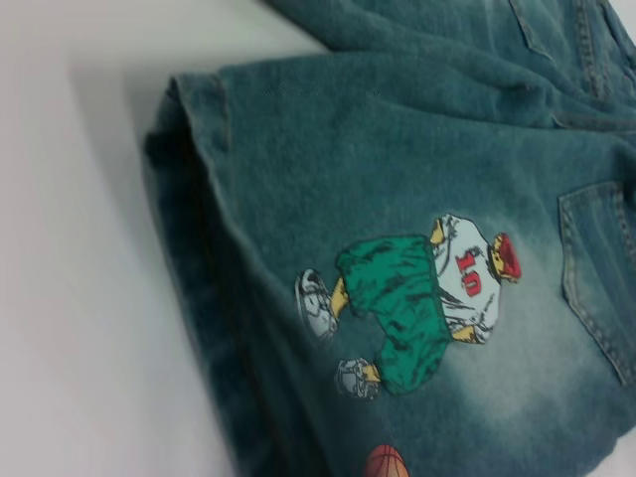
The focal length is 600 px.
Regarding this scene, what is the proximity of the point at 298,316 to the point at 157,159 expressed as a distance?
0.209 feet

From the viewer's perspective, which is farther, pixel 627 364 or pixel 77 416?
pixel 627 364

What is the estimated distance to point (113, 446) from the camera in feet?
0.487

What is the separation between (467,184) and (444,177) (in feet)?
0.061

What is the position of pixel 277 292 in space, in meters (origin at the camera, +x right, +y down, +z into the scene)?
(-0.010, 0.016, 0.188)

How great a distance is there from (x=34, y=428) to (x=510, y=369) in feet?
0.703

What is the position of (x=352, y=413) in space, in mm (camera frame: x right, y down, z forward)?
(14, 58, 203)

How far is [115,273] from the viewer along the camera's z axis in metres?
0.158

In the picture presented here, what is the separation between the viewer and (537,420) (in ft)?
0.941

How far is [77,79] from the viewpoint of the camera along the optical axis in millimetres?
163

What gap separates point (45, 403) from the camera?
0.139 metres

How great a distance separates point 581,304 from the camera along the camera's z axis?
347 millimetres

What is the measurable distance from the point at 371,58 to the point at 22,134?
137 millimetres

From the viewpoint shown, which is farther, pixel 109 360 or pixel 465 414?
pixel 465 414

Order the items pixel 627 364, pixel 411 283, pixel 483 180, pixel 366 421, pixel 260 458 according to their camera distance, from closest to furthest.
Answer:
pixel 260 458
pixel 366 421
pixel 411 283
pixel 483 180
pixel 627 364

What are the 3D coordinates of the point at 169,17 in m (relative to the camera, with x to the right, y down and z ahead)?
(-0.044, -0.070, 0.191)

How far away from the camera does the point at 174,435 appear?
160 mm

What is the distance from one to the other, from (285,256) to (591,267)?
0.246 metres

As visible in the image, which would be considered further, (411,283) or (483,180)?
(483,180)

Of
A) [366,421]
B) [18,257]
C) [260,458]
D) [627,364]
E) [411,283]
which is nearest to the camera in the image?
[18,257]

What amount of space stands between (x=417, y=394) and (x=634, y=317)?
23.7 centimetres

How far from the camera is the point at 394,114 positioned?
252mm

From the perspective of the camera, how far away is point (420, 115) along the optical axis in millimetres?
260
